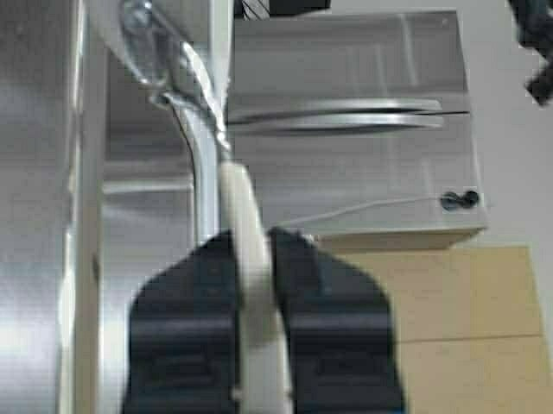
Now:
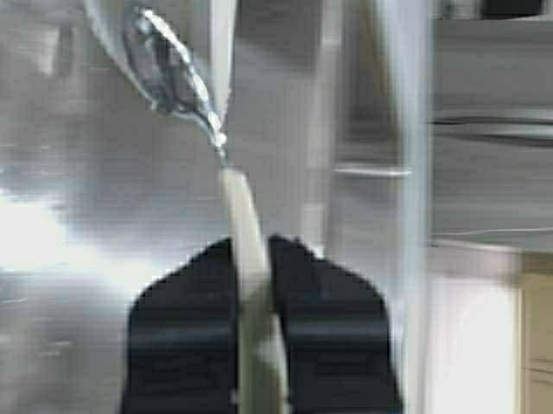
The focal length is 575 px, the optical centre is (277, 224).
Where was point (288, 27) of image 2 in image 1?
[29, 54]
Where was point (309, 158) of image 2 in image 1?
[73, 192]
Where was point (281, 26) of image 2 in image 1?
[21, 53]
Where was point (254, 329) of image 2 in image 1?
moved
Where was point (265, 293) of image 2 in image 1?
moved
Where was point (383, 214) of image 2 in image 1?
[176, 229]
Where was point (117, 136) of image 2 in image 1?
out of view
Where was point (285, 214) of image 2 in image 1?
[55, 256]
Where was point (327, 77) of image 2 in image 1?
[80, 105]
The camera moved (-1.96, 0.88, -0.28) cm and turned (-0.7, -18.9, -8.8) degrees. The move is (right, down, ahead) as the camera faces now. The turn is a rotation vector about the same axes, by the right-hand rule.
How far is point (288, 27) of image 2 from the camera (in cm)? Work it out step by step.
In image 1: (29, 54)
Lens distortion: small
Without the rotation = (29, 54) rotated by (0.7, 18.9, 8.8) degrees = (258, 39)
Parallax in x = 258 − 288 = -30 px
Pixels from centre = 258 − 277 = -19 px
Depth = (focal length × move right − pixels from centre × move ahead) ÷ parallax = (575 × (-1.96) − (-19) × (-0.28)) ÷ (-30) = (-1127 − 5.32) ÷ (-30) = -1132.32 ÷ (-30) = 37.7 cm
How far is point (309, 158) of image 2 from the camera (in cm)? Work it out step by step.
In image 1: (73, 192)
Lens distortion: small
Without the rotation = (73, 192) rotated by (0.7, 18.9, 8.8) degrees = (277, 172)
Parallax in x = 277 − 309 = -32 px
Pixels from centre = 277 − 277 = 0 px
Depth = (focal length × move right − pixels from centre × move ahead) ÷ parallax = (575 × (-1.96) − 0 × (-0.28)) ÷ (-32) = (-1127 − 0) ÷ (-32) = -1127 ÷ (-32) = 35.2 cm
